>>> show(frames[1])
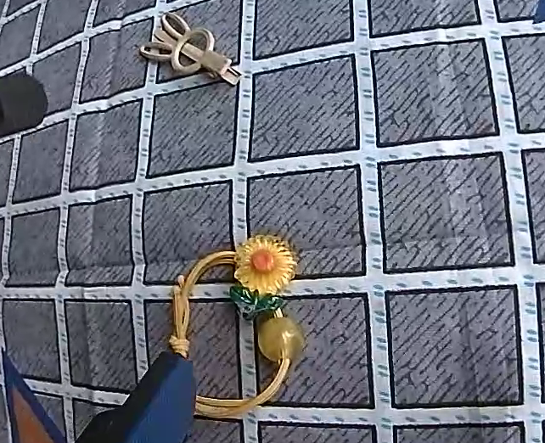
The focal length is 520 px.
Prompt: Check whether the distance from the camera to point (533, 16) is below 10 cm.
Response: no

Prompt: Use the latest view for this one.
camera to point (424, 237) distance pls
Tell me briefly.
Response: Somewhere near 14.7 cm.

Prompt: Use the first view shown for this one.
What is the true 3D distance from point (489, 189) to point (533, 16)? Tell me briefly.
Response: Looks like 6.1 cm.

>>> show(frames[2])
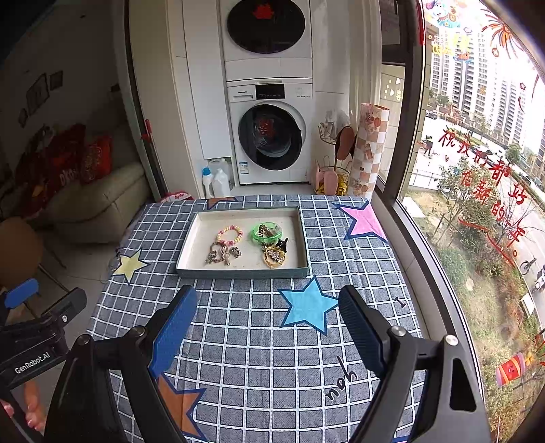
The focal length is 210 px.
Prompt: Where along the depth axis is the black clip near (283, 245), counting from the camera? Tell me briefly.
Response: About 49.3 cm from the camera.

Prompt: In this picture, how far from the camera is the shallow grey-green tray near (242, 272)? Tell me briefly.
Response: Roughly 42.8 cm.

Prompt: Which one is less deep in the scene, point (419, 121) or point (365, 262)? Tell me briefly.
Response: Pretty sure it's point (365, 262).

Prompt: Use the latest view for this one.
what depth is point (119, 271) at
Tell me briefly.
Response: It's roughly 45.7 cm from the lens.

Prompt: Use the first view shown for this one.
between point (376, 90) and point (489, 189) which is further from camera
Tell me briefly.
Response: Point (376, 90) is more distant.

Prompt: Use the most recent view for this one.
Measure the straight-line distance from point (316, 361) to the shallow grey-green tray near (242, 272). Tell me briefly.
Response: Roughly 23.1 cm in a straight line.

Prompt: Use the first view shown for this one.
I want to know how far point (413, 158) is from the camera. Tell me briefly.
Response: Approximately 15.2 cm.

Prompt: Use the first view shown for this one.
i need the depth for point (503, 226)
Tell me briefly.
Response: That's 13.7 cm.

